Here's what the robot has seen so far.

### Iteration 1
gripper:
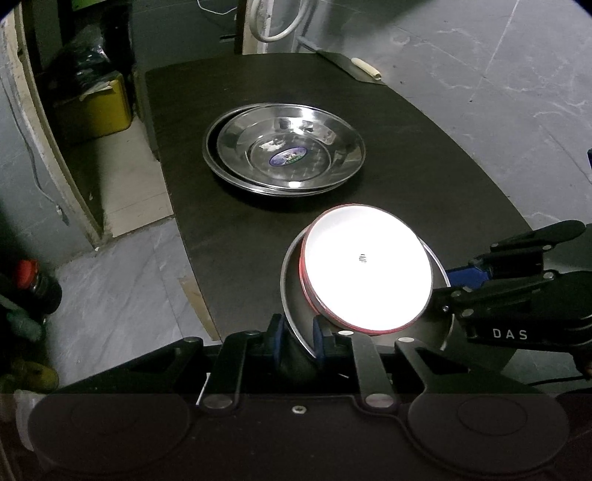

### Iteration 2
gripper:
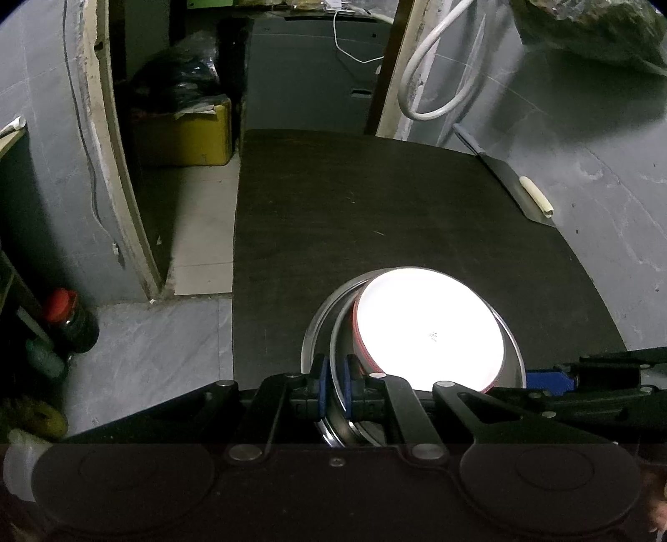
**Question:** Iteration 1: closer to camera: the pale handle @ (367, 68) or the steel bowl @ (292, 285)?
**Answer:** steel bowl

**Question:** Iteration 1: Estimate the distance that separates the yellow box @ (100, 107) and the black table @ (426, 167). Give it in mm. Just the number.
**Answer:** 1660

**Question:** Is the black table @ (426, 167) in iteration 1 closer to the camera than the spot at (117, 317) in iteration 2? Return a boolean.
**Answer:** True

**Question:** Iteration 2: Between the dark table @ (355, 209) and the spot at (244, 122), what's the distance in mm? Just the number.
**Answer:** 890

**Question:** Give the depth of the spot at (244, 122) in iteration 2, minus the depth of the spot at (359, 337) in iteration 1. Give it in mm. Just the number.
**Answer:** 867

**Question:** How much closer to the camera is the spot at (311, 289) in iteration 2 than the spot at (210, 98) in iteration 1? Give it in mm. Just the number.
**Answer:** 104

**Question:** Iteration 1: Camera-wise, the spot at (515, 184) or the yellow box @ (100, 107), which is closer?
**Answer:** spot at (515, 184)

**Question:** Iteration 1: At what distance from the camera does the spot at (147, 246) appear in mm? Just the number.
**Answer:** 1006

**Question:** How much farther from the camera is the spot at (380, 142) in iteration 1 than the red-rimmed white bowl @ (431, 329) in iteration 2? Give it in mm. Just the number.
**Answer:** 204

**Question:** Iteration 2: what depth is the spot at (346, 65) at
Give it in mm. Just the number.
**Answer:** 825

